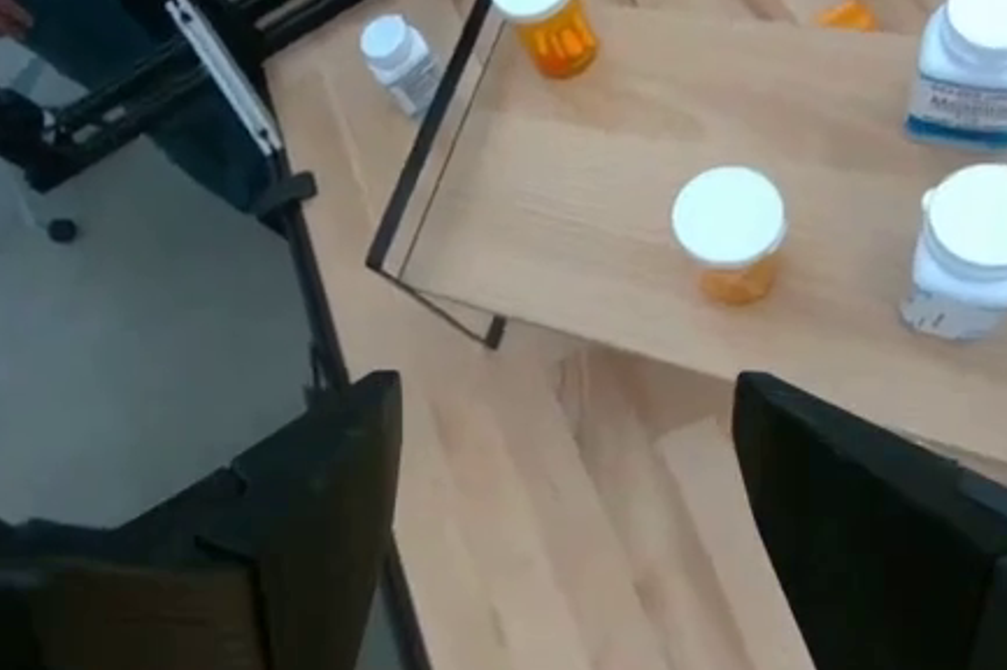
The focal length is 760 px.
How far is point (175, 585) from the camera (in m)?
0.048
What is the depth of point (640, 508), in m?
0.487
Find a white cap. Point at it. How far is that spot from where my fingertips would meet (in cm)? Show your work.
Where the fingertips would meet: pixel (579, 397), depth ≈ 10.9 cm
White cap: pixel (726, 208), depth ≈ 31.1 cm
Ahead = object depth − fingertip depth = 31.1 − 10.9 = 20.2 cm
Right of the fingertips ≈ 8.0 cm
Down from the fingertips ≈ -4.3 cm
Distance = √(ahead² + right² + down²) = √(20.2² + 8.0² + (-4.3)²) = 22.1 cm
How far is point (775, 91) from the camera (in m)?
0.394
